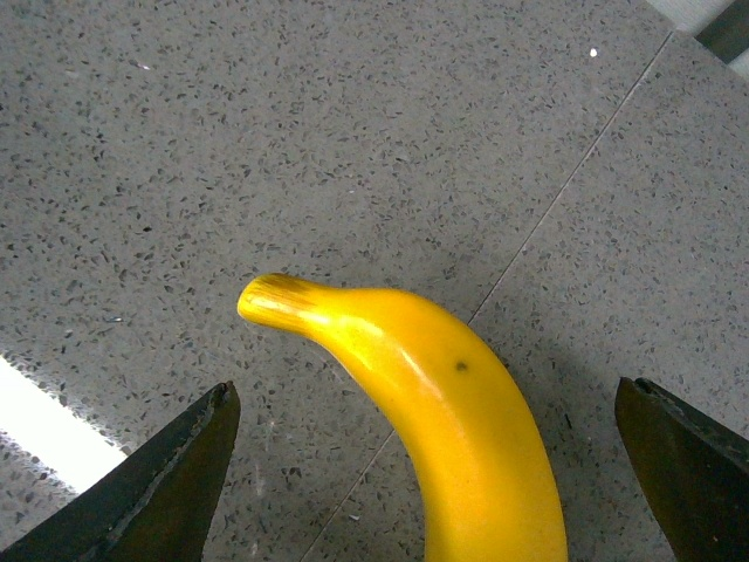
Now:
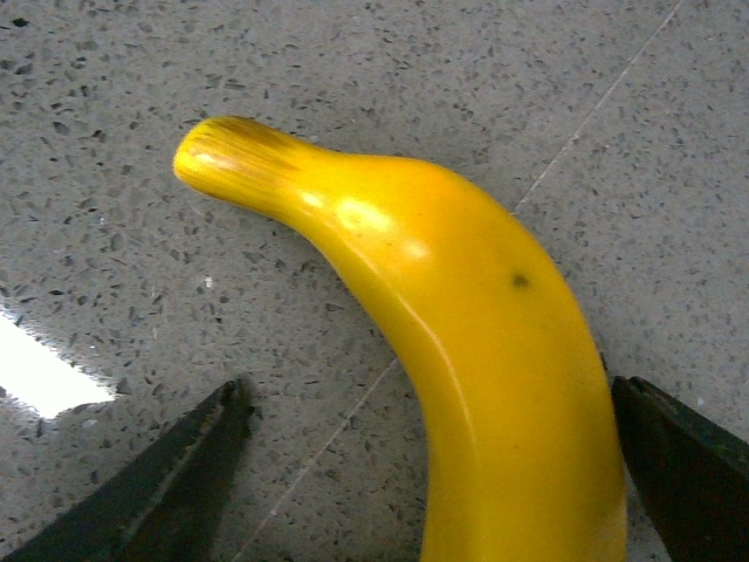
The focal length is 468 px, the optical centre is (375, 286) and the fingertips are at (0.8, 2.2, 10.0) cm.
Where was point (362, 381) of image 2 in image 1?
[371, 445]
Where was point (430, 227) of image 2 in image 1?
[400, 335]
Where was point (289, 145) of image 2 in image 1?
[308, 289]
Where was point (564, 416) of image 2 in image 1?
[502, 458]
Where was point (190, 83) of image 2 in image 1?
[245, 250]
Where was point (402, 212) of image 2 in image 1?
[382, 326]
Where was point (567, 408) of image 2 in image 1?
[503, 452]
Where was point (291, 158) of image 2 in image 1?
[310, 297]
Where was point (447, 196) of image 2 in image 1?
[411, 313]
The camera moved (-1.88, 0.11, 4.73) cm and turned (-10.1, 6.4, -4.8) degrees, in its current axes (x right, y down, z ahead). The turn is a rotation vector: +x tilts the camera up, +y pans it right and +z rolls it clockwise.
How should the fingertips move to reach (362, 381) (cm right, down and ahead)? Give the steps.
Same point in image 1: (371, 445)
Lens distortion: small
Corrected for the turn = (371, 445) rotated by (10.1, -6.4, 4.8) degrees = (310, 355)
Shift in x = 310 - 362 = -52 px
Pixels from centre = 310 - 375 = -65 px
Depth = (focal length * move right - pixels from centre * move ahead) / shift = (468 * (-1.88) - (-65) * 4.73) / (-52) = (-879.84 - (-307.45)) / (-52) = -572.39 / (-52) = 11.0 cm
Right of the camera = (x - centre x) * depth / focal length = (362 - 375) * 11.0 / 468 = -0.3 cm
Down from the camera = (y - centre y) * depth / focal length = (381 - 286) * 11.0 / 468 = 2.2 cm
From the fingertips = (right, down, depth) - fingertips = (-0.3, 2.2, 11.0) - (0.8, 2.2, 10.0) = (-1.1, 0.0, 1.0) cm
Between the fingers? maybe
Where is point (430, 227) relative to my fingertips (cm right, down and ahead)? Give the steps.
Same point in image 1: (400, 335)
Lens distortion: small
Corrected for the turn = (400, 335) rotated by (10.1, -6.4, 4.8) degrees = (347, 252)
Shift in x = 347 - 430 = -83 px
Pixels from centre = 347 - 375 = -28 px
Depth = (focal length * move right - pixels from centre * move ahead) / shift = (468 * (-1.88) - (-28) * 4.73) / (-83) = (-879.84 - (-132.44)) / (-83) = -747.4 / (-83) = 9.0 cm
Right of the camera = (x - centre x) * depth / focal length = (430 - 375) * 9.0 / 468 = 1.1 cm
Down from the camera = (y - centre y) * depth / focal length = (227 - 286) * 9.0 / 468 = -1.1 cm
From the fingertips = (right, down, depth) - fingertips = (1.1, -1.1, 9.0) - (0.8, 2.2, 10.0) = (0.3, -3.3, -1.0) cm
Between the fingers? no
